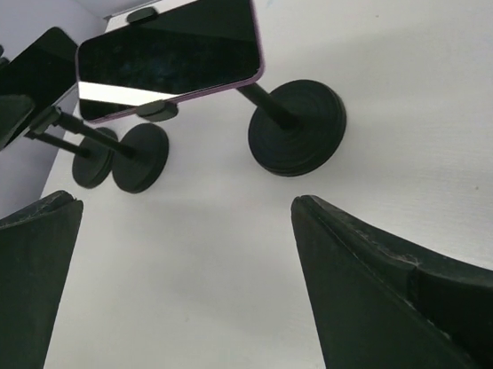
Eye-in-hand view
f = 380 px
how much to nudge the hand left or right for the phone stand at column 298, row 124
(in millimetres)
Best guess: 116mm to the right.
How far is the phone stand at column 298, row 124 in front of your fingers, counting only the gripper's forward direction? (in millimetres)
Approx. 207mm.
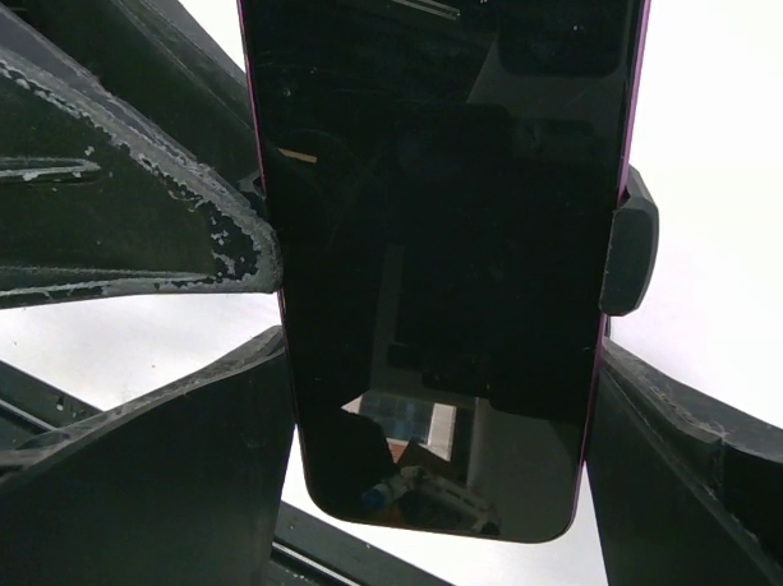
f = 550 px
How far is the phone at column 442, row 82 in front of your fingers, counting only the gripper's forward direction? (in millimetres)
Approx. 5mm.
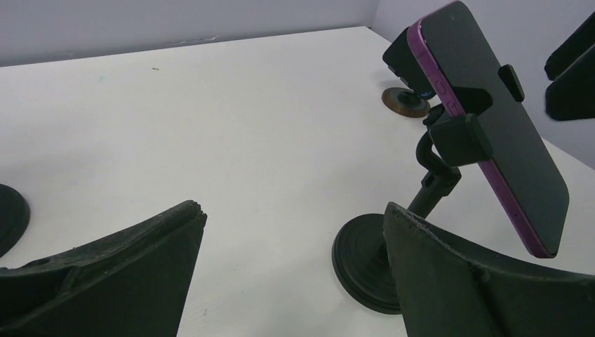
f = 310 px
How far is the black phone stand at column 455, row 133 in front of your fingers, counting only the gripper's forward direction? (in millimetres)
Approx. 30mm.
